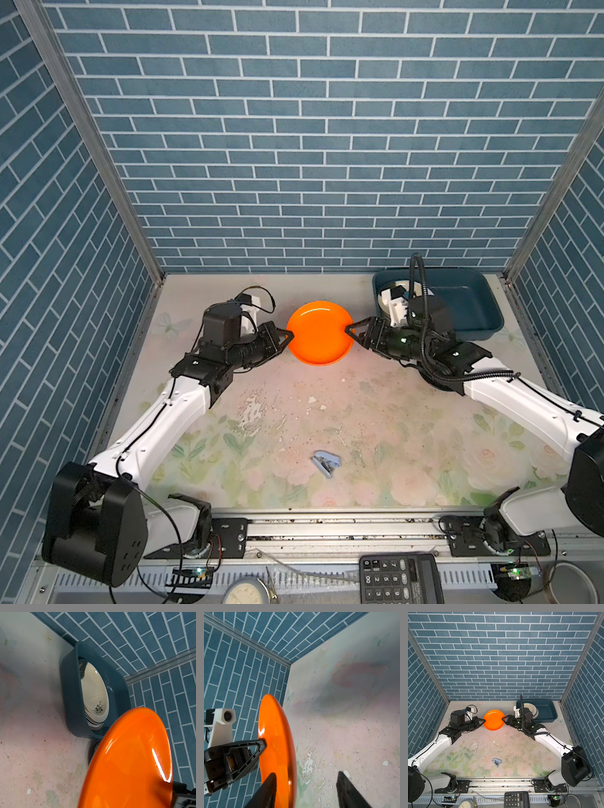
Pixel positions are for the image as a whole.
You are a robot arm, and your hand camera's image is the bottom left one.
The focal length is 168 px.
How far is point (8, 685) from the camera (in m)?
0.332
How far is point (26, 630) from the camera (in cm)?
39.8
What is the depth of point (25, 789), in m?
0.319
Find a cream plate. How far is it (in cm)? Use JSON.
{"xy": [93, 689], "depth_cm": 50.4}
